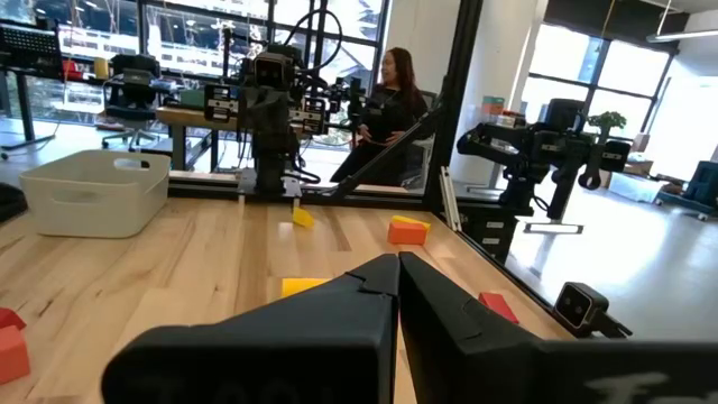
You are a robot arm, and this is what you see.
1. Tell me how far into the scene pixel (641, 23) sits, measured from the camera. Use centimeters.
466.2 cm
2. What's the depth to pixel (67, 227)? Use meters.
0.485 m
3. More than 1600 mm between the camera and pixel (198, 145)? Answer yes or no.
yes
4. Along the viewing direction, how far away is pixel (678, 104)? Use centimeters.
462.6 cm
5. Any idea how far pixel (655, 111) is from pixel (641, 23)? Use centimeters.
117.2 cm
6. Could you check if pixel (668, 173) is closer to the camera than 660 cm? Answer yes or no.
yes
